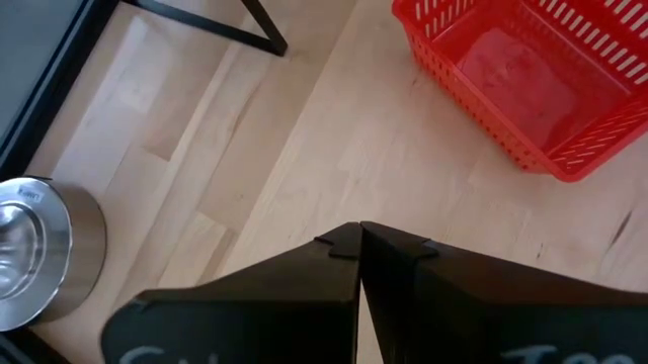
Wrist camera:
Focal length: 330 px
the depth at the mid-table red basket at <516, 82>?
27.2 centimetres
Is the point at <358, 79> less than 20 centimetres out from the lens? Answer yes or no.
no
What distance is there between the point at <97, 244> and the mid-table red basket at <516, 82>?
39.1 centimetres
